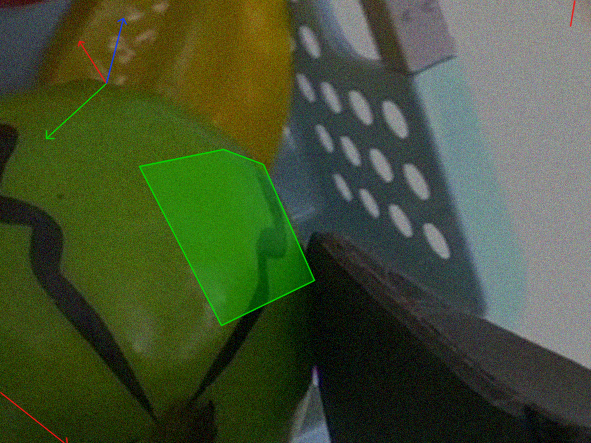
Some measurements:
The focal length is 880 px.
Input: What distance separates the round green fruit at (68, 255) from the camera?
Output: about 110 mm
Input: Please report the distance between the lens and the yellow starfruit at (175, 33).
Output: about 188 mm
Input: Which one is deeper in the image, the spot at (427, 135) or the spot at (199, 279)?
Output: the spot at (427, 135)
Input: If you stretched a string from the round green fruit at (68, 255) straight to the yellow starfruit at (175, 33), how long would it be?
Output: about 90 mm
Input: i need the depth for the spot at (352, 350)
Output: about 126 mm
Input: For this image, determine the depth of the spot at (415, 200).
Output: about 200 mm
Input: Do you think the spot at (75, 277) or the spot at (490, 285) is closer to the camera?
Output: the spot at (75, 277)
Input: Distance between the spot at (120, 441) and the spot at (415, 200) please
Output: about 105 mm
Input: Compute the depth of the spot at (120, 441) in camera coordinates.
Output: about 112 mm
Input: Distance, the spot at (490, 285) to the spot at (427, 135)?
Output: about 35 mm
